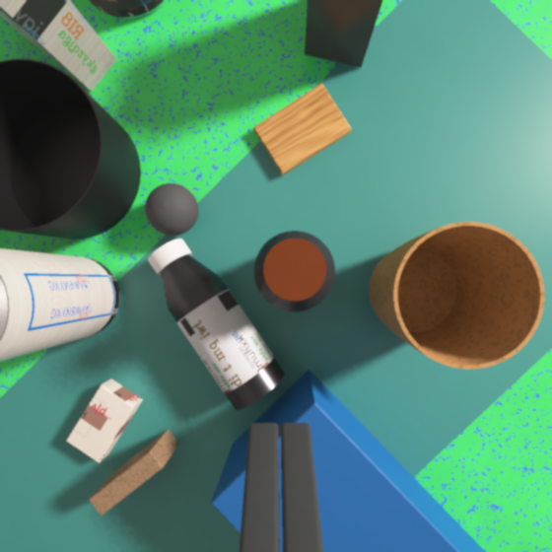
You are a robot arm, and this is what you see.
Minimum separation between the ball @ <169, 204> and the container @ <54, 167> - 2 cm
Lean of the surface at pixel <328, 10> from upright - 0 deg
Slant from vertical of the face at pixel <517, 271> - 1 deg
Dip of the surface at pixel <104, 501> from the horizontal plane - 0 deg
